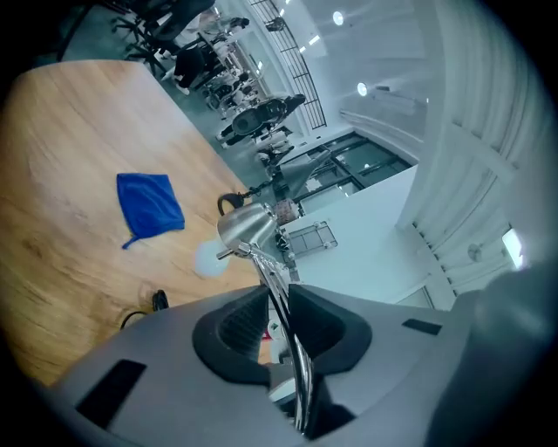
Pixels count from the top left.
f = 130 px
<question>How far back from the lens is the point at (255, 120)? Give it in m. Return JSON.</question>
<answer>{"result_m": 1.624}</answer>
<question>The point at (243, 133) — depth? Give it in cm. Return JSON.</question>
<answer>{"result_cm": 170.8}</answer>
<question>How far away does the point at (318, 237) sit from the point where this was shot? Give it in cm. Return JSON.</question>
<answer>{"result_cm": 263.0}</answer>
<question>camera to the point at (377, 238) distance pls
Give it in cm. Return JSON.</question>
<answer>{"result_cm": 214.4}</answer>
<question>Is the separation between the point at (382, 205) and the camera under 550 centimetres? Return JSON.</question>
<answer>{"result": true}</answer>
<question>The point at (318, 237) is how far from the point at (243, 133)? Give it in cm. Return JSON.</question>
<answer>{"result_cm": 231.8}</answer>
